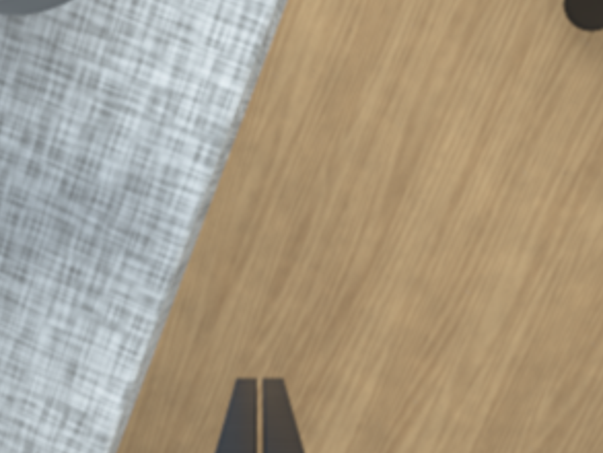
What depth would a depth sensor at the camera report for pixel <180, 132>?
1) 408 mm 2) 205 mm 3) 103 mm
-> 2
Report the point-to-point distance between pixel <344, 176> and pixel <42, 83>.
1) 678 mm 2) 1462 mm
-> 1
does pixel <42, 83> sit closer to the lens than pixel <480, 293> does
1) Yes 2) No
-> 1
From where this photo was taken, how far away is pixel <235, 346>?
1) 919 mm 2) 301 mm 3) 526 mm 4) 172 mm
-> 1
Is the distance from the camera to pixel <93, 186> smaller than the distance from the camera to pixel <334, 398>?
1) Yes 2) No
-> 1
